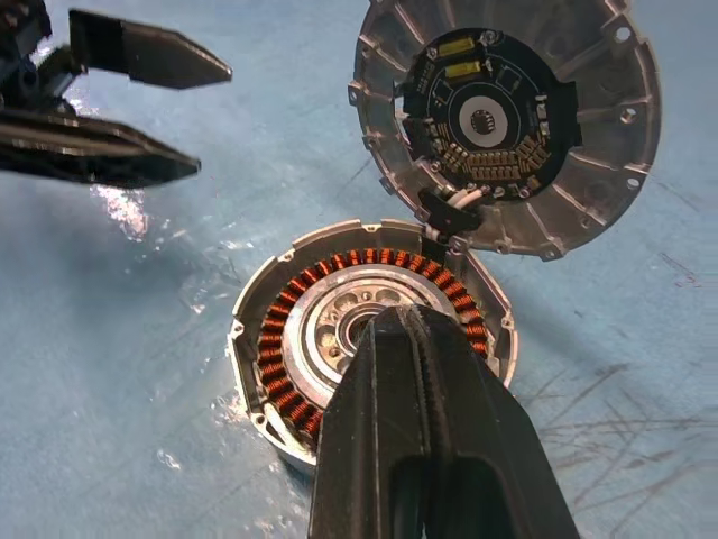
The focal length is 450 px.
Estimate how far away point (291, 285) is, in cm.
17.1
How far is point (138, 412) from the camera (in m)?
0.171
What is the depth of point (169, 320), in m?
0.197
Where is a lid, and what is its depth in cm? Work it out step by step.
Pixel: (512, 124)
Opposite edges: (362, 130), (659, 130)
Span in pixels = 659 - 362 = 297 px
Physical span ≈ 9.2 cm
Distance from the camera = focal length × physical span / span in pixels = 450 × 9.2 / 297 = 13.9 cm
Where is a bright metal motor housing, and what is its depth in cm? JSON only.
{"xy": [325, 320], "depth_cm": 15.6}
